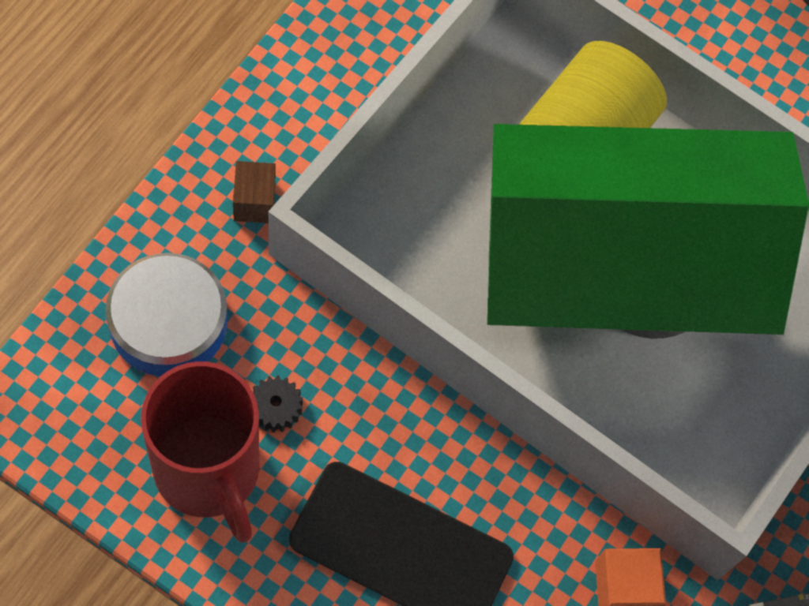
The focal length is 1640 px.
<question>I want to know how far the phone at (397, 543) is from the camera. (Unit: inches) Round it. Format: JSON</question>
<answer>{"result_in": 45}</answer>
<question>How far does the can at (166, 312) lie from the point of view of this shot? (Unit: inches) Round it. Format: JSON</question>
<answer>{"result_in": 45}</answer>
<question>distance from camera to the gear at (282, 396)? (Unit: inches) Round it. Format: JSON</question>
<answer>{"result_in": 46}</answer>
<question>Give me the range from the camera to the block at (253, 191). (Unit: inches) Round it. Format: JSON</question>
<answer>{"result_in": 47}</answer>
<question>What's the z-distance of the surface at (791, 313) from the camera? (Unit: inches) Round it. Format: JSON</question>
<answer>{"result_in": 48}</answer>
